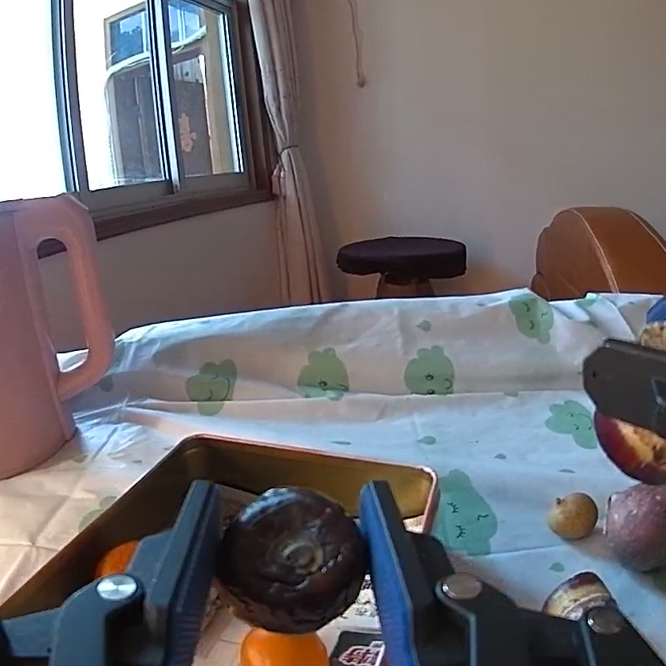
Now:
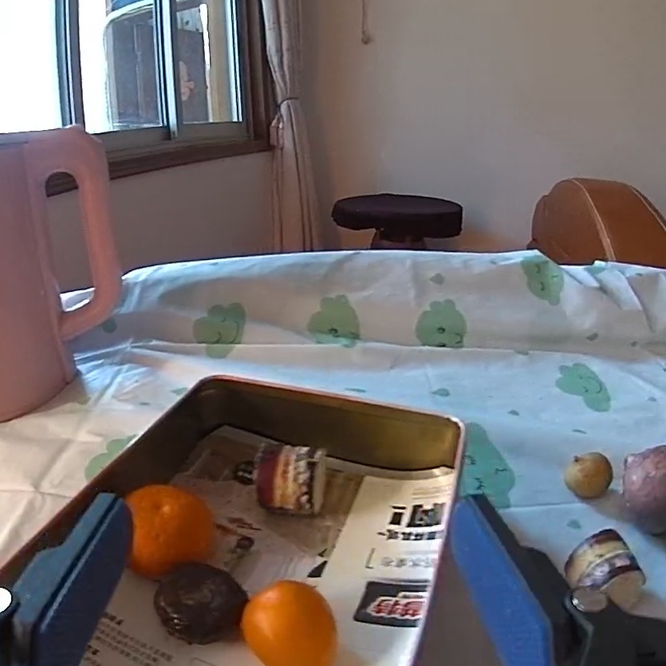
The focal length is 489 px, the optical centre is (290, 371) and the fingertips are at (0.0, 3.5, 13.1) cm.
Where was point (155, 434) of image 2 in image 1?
[139, 491]
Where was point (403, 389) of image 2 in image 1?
[387, 439]
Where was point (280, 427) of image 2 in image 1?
[261, 483]
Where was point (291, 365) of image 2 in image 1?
[278, 420]
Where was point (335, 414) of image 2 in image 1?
[311, 468]
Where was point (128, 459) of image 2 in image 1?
[112, 516]
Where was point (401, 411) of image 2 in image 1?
[373, 463]
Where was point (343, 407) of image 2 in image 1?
[318, 461]
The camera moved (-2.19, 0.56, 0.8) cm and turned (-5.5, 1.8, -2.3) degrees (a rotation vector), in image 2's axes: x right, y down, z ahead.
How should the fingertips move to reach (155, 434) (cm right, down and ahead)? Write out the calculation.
Same point in image 1: (139, 491)
Lens distortion: too large to triangulate
Estimated depth ~ 23.5 cm
Right of the camera ~ -6.7 cm
Down from the camera ~ 3.1 cm
From the fingertips = (right, down, depth) - fingertips = (-6.7, 3.1, 23.5) - (0.0, 3.5, 13.1) = (-6.7, -0.4, 10.4) cm
Is that point where the fingertips would close? no
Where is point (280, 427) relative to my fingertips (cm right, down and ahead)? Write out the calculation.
Same point in image 1: (261, 483)
Lens distortion: small
Corrected for the turn = (261, 483) rotated by (5.5, -1.8, 2.3) degrees = (243, 433)
Parallax in x = 243 - 280 = -37 px
Pixels from centre = 243 - 290 = -47 px
Depth = (focal length * move right - pixels from centre * move ahead) / parallax = (489 * (-2.19) - (-47) * 0.8) / (-37) = (-1070.91 - (-37.6)) / (-37) = -1033.31 / (-37) = 27.9 cm
Right of the camera = (x - centre x) * depth / focal length = (280 - 290) * 27.9 / 489 = -0.6 cm
Down from the camera = (y - centre y) * depth / focal length = (427 - 371) * 27.9 / 489 = 3.2 cm
From the fingertips = (right, down, depth) - fingertips = (-0.6, 3.2, 27.9) - (0.0, 3.5, 13.1) = (-0.6, -0.3, 14.8) cm
Is that point where the fingertips would close? no
